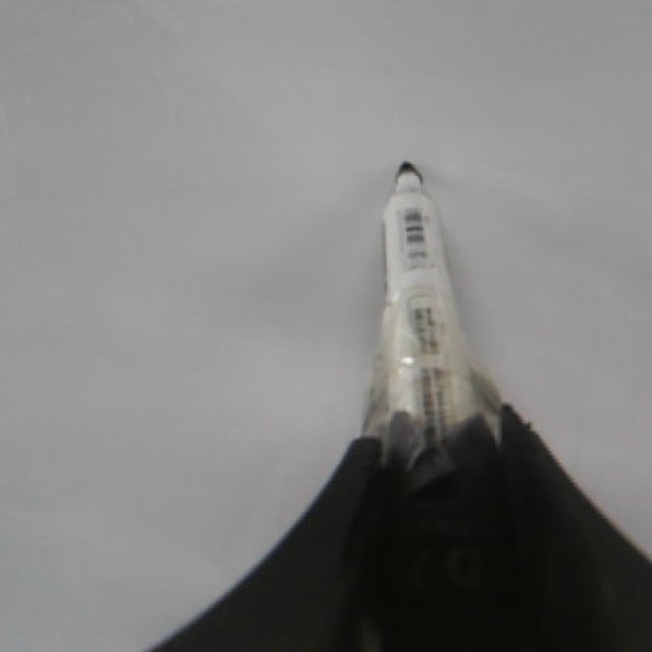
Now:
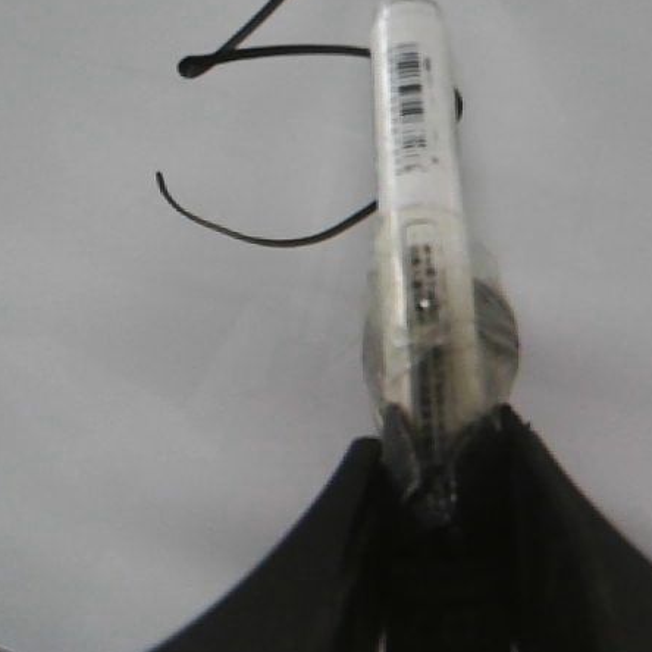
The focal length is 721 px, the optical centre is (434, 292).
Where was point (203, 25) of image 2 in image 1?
[282, 261]
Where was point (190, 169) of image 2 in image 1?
[269, 366]
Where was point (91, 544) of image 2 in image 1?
out of view
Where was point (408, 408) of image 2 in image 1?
moved
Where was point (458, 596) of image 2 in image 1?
on the gripper
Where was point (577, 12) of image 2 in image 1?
[562, 239]
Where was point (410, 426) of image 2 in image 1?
moved
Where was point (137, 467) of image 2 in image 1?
hidden
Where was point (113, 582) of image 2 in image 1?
out of view
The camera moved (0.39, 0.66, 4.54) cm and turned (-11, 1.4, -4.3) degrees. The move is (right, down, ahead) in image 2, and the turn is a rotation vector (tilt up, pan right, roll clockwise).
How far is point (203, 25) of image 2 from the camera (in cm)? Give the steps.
In image 1: (282, 261)
Lens distortion: small
With the camera's turn undone = (282, 261) rotated by (11, -1.4, 4.3) degrees = (267, 106)
Disparity in y = 106 − 25 = 81 px
Pixels from centre = 106 − 292 = -186 px
Depth = (focal length × move down − pixels from centre × move ahead) ÷ disparity = (721 × 0.66 − (-186) × 4.54) ÷ 81 = (475.86 − (-844.44)) ÷ 81 = 1320.3 ÷ 81 = 16.3 cm
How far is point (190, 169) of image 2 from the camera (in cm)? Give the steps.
In image 1: (269, 366)
Lens distortion: small
With the camera's turn undone = (269, 366) rotated by (11, -1.4, 4.3) degrees = (250, 214)
Disparity in x = 250 − 190 = 60 px
Pixels from centre = 250 − 434 = -184 px
Depth = (focal length × move right − pixels from centre × move ahead) ÷ disparity = (721 × 0.39 − (-184) × 4.54) ÷ 60 = (281.19 − (-835.36)) ÷ 60 = 1116.55 ÷ 60 = 18.6 cm
